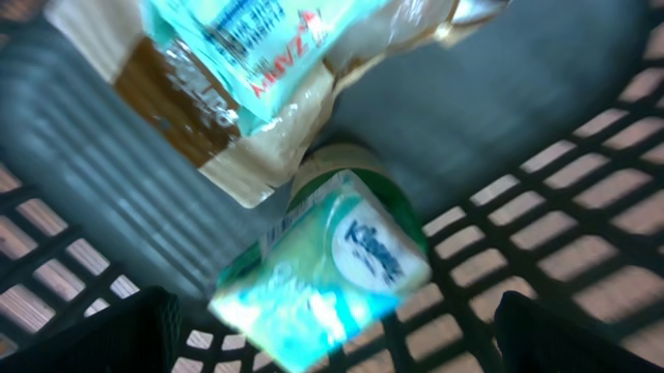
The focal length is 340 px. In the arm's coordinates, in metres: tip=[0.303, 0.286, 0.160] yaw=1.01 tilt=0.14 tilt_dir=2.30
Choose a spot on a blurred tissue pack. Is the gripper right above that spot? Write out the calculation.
Blurred tissue pack: at (332, 263)
Going straight down, the gripper lands at: (328, 260)
Offset right in the picture ~ 0.002 m
Offset up in the picture ~ -0.001 m
Picture right, in the arm's axes = (cos(yaw), sin(yaw)) = (cos(1.01), sin(1.01)) = (0.532, 0.847)
Picture up, in the arm's axes = (-sin(yaw), cos(yaw)) = (-0.847, 0.532)
Move = offset right * picture right + offset up * picture up = 0.002 * (0.532, 0.847) + (-0.001) * (-0.847, 0.532) = (0.002, 0.001) m
Goal = tip + move = (0.303, 0.286) + (0.002, 0.001) = (0.305, 0.287) m
Distance to move = sqrt(0.002**2 + 0.001**2) = 0.002 m
Lined up (within 0.02 m)? 0.002 < 0.02, so yes
